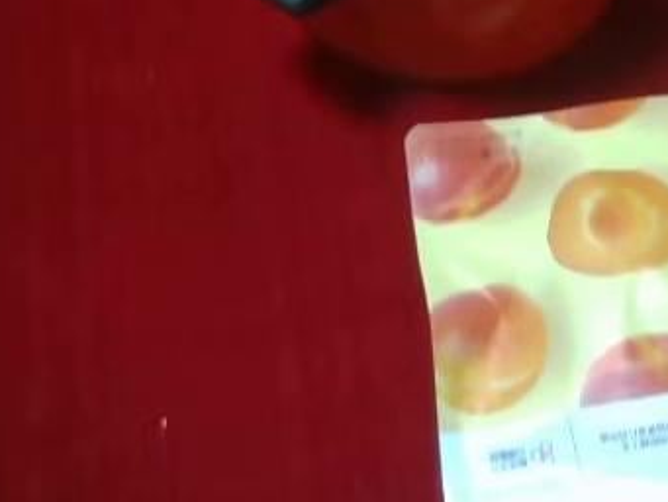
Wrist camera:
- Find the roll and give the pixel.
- No roll in view, so I can't say.
- What's the camera depth reading for the peach-printed pouch at (641, 346), in cm? Reply in plain English.
- I'd estimate 37 cm.
- what depth is the spot at (663, 97) at
Use cm. Reply in plain English.
- It's 42 cm away.
- Depth to the spot at (53, 306), please. Use cm. Reply in plain English.
- It's about 42 cm away.
